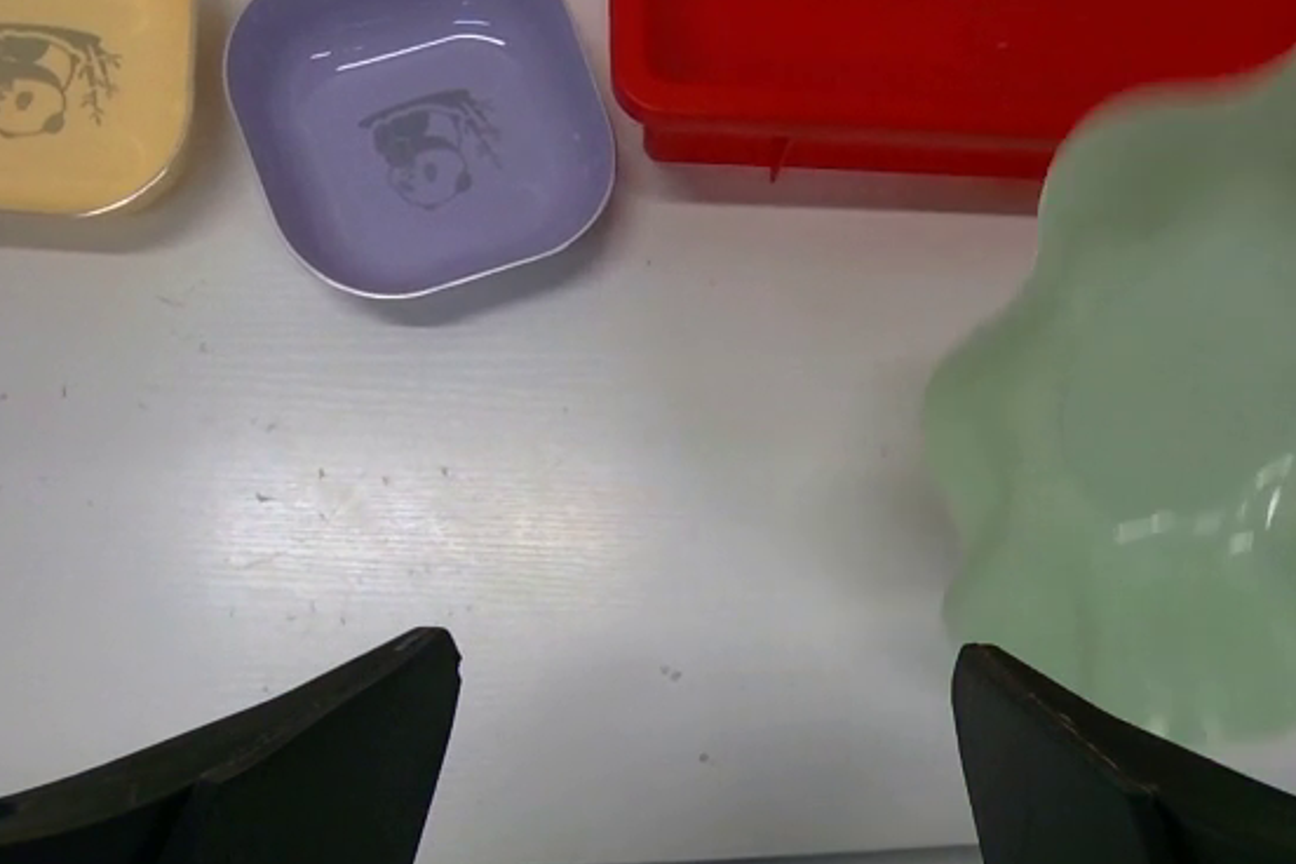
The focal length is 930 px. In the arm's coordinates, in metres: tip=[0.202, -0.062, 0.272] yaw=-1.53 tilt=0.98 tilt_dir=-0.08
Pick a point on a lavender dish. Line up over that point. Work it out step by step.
Lavender dish: at (421, 118)
Spot straight below the gripper: (623, 641)
Gap right in the image ≈ -0.095 m
Gap up in the image ≈ 0.230 m
Image right, in the arm's axes = (cos(yaw), sin(yaw)) = (cos(-1.53), sin(-1.53)) = (0.041, -0.999)
Image up, in the arm's axes = (-sin(yaw), cos(yaw)) = (0.999, 0.041)
Move = gap right × image right + gap up × image up = -0.095 × (0.041, -0.999) + 0.230 × (0.999, 0.041) = (0.226, 0.104) m
New position = tip + move = (0.202, -0.062) + (0.226, 0.104) = (0.428, 0.042) m
Length of the move = √(0.226² + 0.104²) = 0.249 m
Lined up before the move (within 0.02 m)? 0.249 ≥ 0.02, so no
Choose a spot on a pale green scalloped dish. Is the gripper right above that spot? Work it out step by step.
Pale green scalloped dish: at (1210, 447)
Spot straight below the gripper: (623, 641)
Gap right in the image ≈ 0.184 m
Gap up in the image ≈ 0.066 m
Image right, in the arm's axes = (cos(yaw), sin(yaw)) = (cos(-1.53), sin(-1.53)) = (0.041, -0.999)
Image up, in the arm's axes = (-sin(yaw), cos(yaw)) = (0.999, 0.041)
Move = gap right × image right + gap up × image up = 0.184 × (0.041, -0.999) + 0.066 × (0.999, 0.041) = (0.073, -0.181) m
New position = tip + move = (0.202, -0.062) + (0.073, -0.181) = (0.275, -0.243) m
Length of the move = √(0.073² + (-0.181)²) = 0.195 m
Lined up (within 0.02 m)? 0.195 ≥ 0.02, so no
